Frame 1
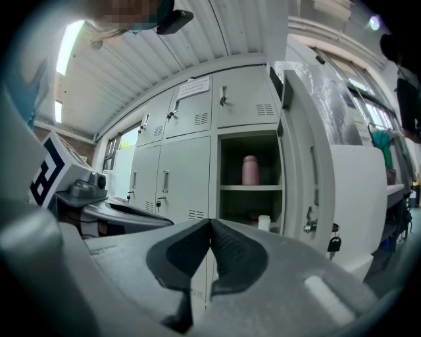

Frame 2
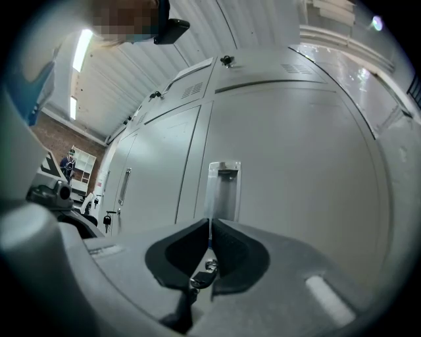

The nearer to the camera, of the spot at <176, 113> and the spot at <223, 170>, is the spot at <223, 170>.
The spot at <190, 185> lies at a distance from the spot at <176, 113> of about 204mm.
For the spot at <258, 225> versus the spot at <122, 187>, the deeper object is the spot at <122, 187>.
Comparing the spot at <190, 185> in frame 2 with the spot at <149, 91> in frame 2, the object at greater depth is the spot at <149, 91> in frame 2.
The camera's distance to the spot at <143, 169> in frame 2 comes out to 214mm.
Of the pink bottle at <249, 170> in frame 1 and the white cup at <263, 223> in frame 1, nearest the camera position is the white cup.
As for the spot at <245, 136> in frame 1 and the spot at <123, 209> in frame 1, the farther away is the spot at <245, 136> in frame 1.
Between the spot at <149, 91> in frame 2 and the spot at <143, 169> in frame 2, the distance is 2304mm.
